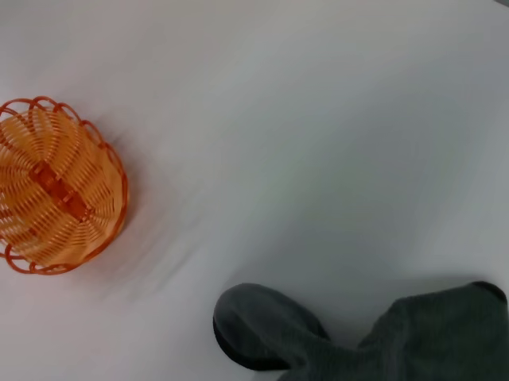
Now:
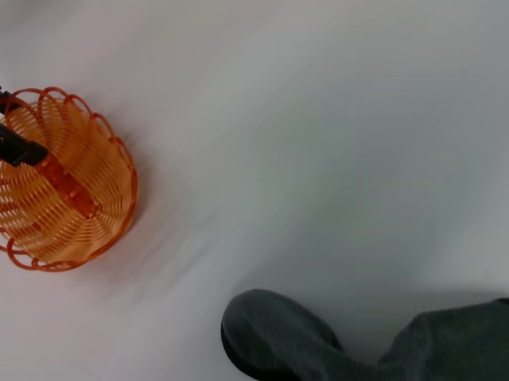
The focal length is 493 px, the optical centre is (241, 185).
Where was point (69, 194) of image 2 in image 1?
[62, 199]
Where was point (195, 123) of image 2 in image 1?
[182, 126]
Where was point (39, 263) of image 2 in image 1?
[36, 267]
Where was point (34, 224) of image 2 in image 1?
[30, 229]
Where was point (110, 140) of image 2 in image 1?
[99, 146]
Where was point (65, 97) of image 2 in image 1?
[55, 105]
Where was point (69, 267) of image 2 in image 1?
[65, 269]
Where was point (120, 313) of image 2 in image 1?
[116, 312]
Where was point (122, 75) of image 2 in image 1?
[110, 81]
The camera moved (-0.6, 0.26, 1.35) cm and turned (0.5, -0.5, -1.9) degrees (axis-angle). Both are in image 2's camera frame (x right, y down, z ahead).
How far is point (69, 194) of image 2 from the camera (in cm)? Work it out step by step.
Same point in image 1: (62, 199)
Lens distortion: small
Corrected for the turn = (62, 199) rotated by (-0.5, 0.5, 1.9) degrees = (66, 197)
Parallax in x = 66 - 69 = -3 px, too small to triangulate
Depth by eye ~ 35.0 cm
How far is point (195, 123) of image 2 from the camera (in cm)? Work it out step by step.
Same point in image 1: (182, 126)
Lens distortion: small
Corrected for the turn = (182, 126) rotated by (-0.5, 0.5, 1.9) degrees = (188, 129)
Parallax in x = 188 - 195 = -7 px, too small to triangulate
Depth by eye ~ 36.7 cm
